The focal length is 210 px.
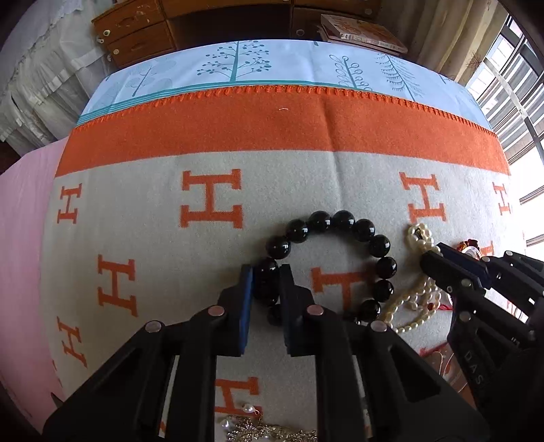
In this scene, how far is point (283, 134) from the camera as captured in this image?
15.9cm

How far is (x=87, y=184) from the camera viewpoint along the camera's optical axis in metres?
0.155

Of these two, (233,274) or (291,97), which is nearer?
(233,274)

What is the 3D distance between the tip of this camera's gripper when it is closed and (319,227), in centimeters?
4.2

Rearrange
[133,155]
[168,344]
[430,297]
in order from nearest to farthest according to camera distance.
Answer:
[168,344]
[430,297]
[133,155]

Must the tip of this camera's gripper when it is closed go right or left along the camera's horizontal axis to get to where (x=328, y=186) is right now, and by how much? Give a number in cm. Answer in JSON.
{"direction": "right", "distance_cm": 4.5}

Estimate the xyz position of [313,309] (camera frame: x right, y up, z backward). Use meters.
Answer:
(0.019, -0.039, -0.077)

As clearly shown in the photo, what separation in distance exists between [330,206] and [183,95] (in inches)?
6.98

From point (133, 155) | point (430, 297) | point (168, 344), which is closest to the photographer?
point (168, 344)

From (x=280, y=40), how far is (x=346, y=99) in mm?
142

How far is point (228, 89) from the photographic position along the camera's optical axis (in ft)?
0.571

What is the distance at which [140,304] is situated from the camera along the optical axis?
0.408 ft

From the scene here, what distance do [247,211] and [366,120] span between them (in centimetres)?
13.6

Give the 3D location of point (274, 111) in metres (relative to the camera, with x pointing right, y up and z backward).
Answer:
(0.007, 0.088, -0.166)

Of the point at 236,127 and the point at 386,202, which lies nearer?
the point at 386,202

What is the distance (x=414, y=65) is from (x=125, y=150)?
41.1cm

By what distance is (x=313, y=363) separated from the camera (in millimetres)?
111

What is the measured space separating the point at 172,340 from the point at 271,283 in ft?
0.233

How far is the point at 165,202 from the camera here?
0.146 meters

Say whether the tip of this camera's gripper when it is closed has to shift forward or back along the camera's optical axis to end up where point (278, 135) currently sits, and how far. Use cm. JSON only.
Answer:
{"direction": "forward", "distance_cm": 2.8}

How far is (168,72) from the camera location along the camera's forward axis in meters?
0.196

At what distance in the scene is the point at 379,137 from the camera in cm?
15.7

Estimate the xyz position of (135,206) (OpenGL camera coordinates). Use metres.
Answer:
(-0.107, 0.006, -0.146)

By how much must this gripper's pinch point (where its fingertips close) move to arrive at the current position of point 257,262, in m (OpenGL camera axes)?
(-0.005, 0.003, -0.001)

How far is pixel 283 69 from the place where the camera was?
0.186 metres

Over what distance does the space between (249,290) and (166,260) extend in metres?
0.074

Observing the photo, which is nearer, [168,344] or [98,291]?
[168,344]
